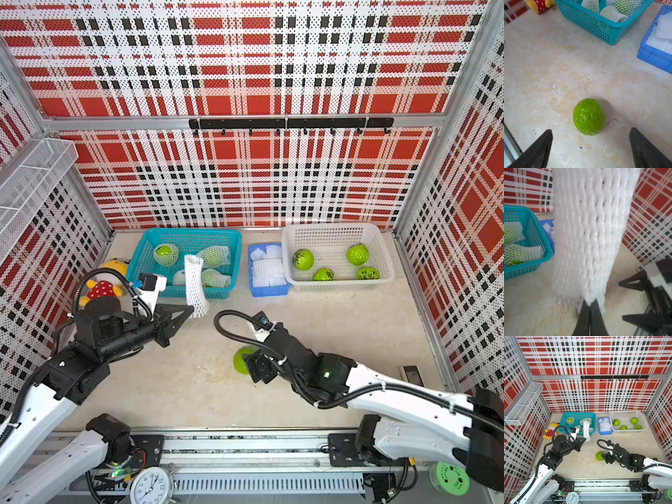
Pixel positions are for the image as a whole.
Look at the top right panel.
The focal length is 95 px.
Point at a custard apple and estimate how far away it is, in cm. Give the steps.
Position in the image: (589, 116)
Edge pixels: (572, 116), (605, 116)
Span in the image = 605 - 572 = 33 px
True span ≈ 7.3 cm
Distance from the camera = focal length × true span / span in the image = 95 × 7.3 / 33 = 21.0 cm
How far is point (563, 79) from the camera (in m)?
0.306
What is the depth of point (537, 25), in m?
0.435
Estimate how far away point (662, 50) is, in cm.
26.8
